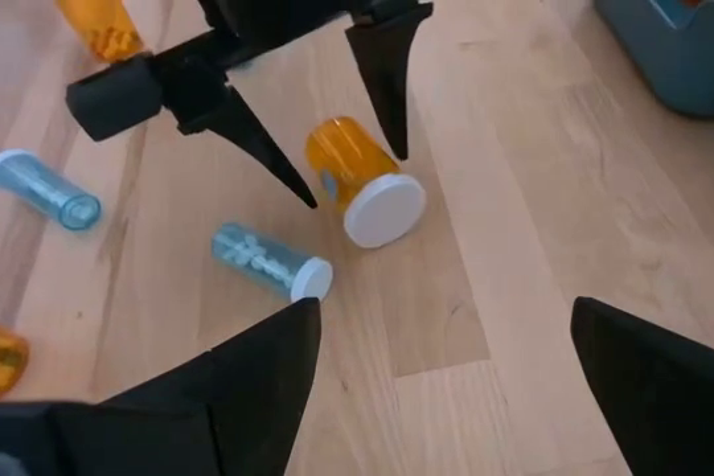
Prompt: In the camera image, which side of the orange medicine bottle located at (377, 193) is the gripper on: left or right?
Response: right

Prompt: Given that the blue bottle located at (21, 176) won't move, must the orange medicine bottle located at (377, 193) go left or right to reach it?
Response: left

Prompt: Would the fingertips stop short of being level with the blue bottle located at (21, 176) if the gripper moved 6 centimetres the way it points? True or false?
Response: true

